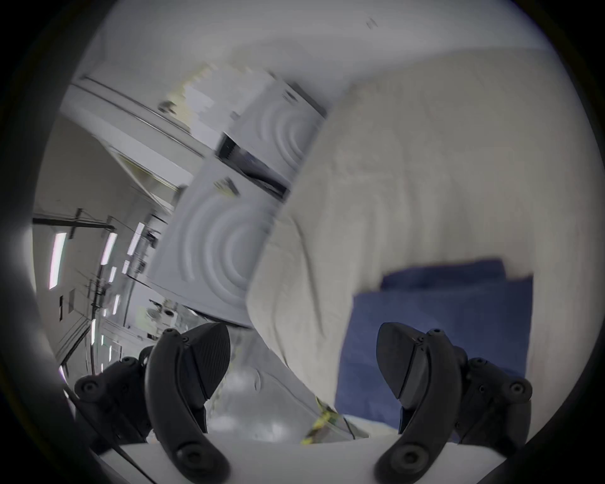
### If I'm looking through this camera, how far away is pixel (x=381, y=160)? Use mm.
332 mm

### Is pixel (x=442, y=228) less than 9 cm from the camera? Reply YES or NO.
NO

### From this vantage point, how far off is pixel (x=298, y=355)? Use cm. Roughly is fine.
31 cm

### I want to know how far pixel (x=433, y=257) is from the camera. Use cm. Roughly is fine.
19 cm

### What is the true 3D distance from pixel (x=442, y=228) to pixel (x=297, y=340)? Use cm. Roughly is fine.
32 cm

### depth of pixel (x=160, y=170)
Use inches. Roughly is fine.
51 in

